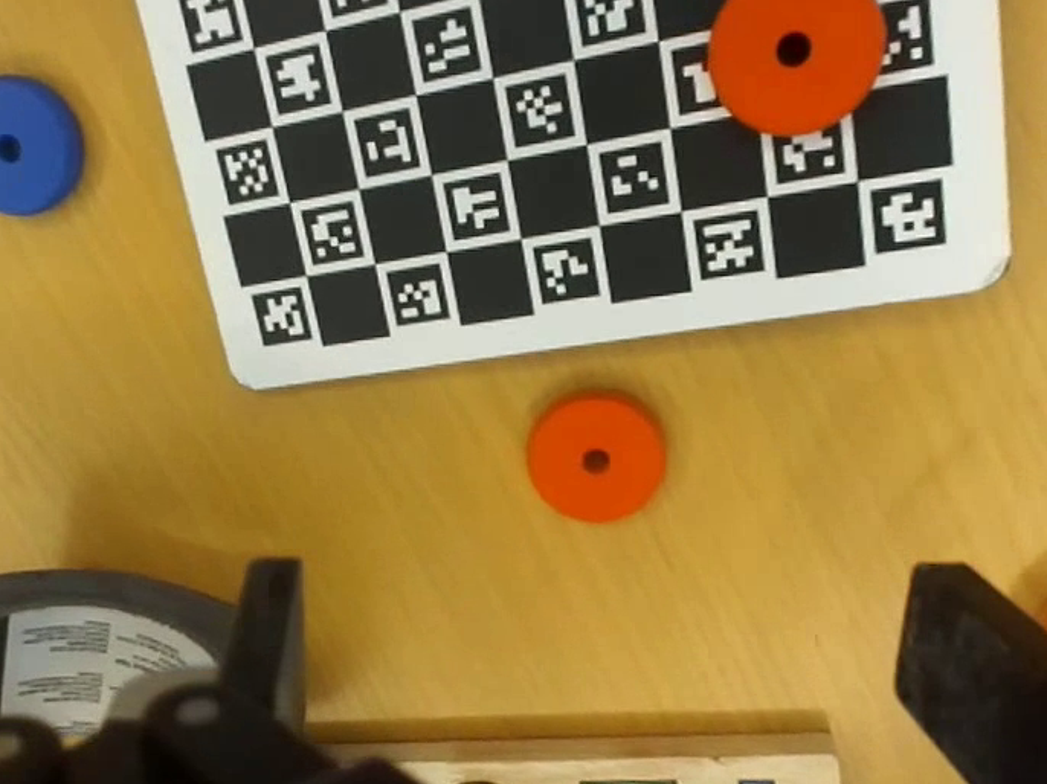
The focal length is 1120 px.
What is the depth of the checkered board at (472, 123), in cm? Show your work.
Real size ~ 20.2 cm
Edges: (173, 139), (1001, 97)
Size in pixels = sqrt((1001 - 173)**2 + (139 - 97)**2) = 829 px
Distance = focal length * real size / size in pixels = 1120 * 20.2 / 829 = 27.3 cm
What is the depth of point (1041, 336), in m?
0.280
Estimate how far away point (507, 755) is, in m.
0.342
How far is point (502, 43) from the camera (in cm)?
27.3
